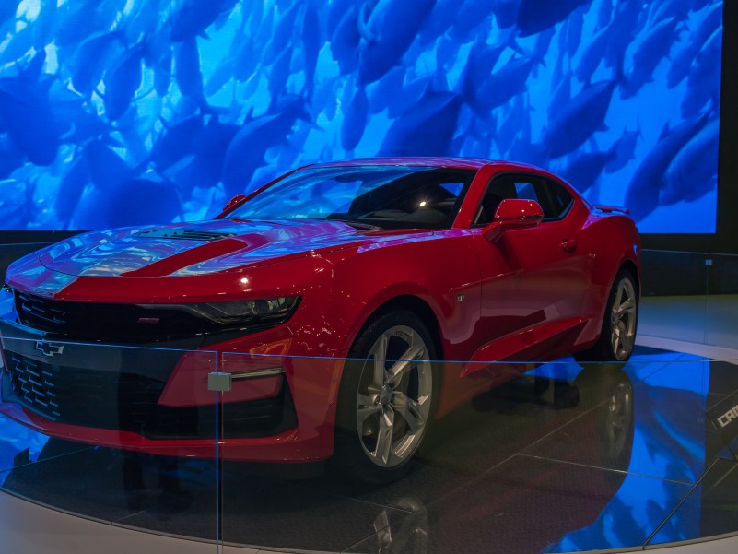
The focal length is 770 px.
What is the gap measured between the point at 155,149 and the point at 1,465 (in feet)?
19.4

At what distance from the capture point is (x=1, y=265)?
21.5ft

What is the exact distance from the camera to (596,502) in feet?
8.17

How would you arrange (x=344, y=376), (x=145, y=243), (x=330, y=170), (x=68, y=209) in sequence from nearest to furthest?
(x=344, y=376)
(x=145, y=243)
(x=330, y=170)
(x=68, y=209)

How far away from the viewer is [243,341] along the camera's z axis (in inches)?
96.2

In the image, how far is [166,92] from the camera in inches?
332

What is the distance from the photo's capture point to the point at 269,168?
894 centimetres

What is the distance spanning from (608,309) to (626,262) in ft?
1.41

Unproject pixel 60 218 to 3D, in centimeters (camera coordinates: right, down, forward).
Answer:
(-321, -60, 799)

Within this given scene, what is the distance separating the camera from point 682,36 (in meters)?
9.41

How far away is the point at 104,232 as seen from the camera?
348 centimetres

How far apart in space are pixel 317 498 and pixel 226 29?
727 centimetres

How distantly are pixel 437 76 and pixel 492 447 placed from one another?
7.38 meters

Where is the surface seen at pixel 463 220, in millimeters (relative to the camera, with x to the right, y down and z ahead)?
(439, -260, 3554)

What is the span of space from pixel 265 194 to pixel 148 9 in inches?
200

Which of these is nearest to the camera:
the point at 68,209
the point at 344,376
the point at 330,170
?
the point at 344,376

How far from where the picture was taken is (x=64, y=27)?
312 inches

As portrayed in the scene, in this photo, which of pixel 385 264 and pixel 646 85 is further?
pixel 646 85

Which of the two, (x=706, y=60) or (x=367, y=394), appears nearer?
(x=367, y=394)

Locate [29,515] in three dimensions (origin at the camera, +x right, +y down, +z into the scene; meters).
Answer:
(-1.15, 0.81, 2.61)

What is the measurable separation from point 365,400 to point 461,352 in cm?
79

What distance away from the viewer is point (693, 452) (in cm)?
270
